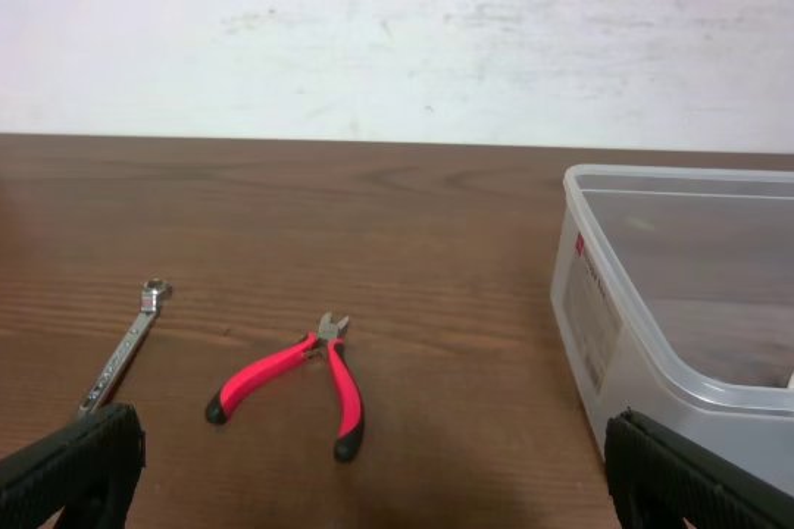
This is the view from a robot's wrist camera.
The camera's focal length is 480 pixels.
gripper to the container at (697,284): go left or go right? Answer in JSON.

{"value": "right"}

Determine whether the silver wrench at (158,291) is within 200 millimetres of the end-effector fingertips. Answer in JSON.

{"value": false}

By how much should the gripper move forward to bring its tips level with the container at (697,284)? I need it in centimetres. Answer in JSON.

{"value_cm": 23.5}

